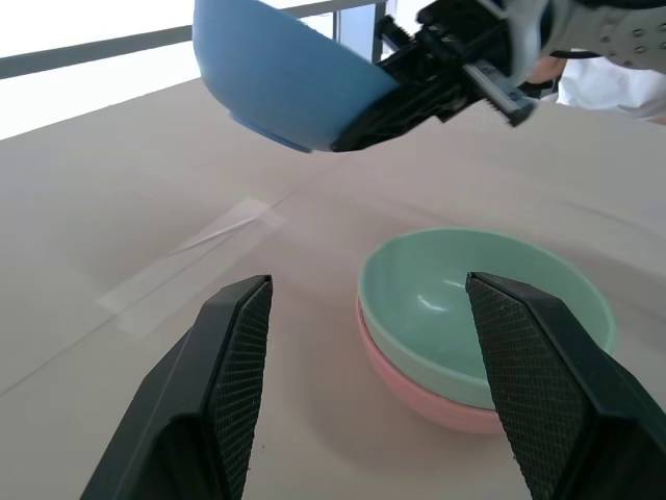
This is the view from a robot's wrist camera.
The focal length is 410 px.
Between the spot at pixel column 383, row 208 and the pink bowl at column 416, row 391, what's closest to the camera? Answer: The pink bowl at column 416, row 391.
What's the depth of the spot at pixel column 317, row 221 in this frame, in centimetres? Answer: 39.1 cm.
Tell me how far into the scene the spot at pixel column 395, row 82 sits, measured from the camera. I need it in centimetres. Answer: 20.7 cm.
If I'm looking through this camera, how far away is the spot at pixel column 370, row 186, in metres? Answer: 0.440 m.
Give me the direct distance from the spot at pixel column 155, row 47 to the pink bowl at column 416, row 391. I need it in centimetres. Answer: 90.1 cm.
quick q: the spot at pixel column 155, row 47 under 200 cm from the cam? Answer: Yep.
